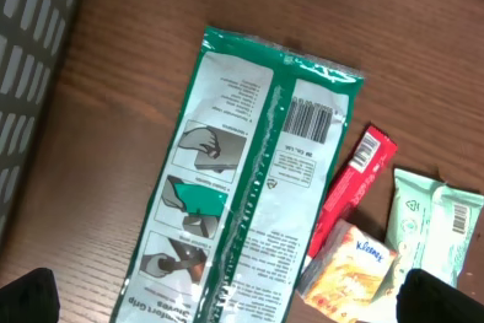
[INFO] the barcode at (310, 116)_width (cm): 3.6
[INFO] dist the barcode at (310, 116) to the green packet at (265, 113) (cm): 3.7
